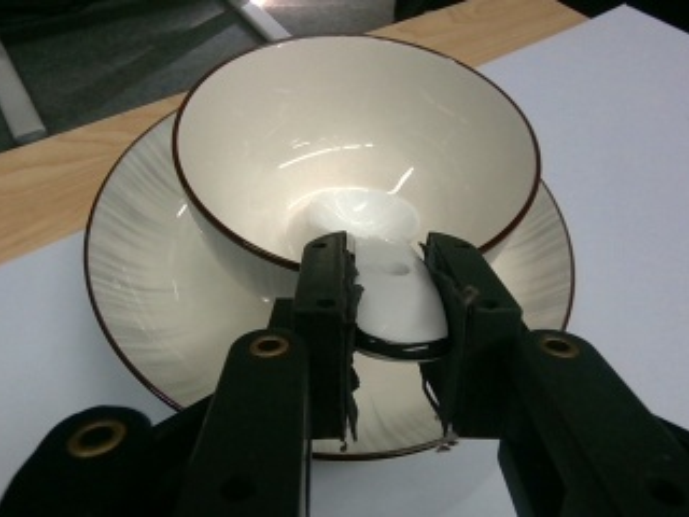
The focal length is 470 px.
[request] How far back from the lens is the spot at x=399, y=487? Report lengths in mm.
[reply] Somewhere near 153 millimeters.
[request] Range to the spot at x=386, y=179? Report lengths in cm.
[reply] Roughly 19.6 centimeters.
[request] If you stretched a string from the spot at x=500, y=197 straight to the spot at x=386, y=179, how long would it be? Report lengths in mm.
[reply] About 55 millimeters, straight-line.
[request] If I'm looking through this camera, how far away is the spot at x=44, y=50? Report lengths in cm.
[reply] Looks like 136.5 centimeters.
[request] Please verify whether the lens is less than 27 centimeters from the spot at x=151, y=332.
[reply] Yes
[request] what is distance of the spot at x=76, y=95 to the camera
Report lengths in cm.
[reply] Depth: 125.6 centimeters.
